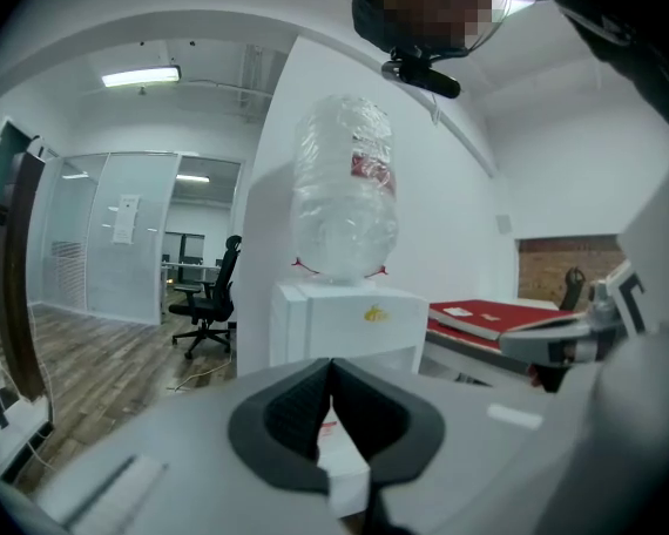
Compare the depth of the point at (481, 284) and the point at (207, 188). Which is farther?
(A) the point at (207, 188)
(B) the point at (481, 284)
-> A
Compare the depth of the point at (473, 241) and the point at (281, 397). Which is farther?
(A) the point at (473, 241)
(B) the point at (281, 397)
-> A
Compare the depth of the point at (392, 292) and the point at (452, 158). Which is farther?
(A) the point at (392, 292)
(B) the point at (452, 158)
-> B
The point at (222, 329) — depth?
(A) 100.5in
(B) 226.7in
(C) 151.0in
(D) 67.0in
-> D
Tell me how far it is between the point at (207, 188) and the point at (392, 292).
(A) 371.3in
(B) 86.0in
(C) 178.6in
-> C
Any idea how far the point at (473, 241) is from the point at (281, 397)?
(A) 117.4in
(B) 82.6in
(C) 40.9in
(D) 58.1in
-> D
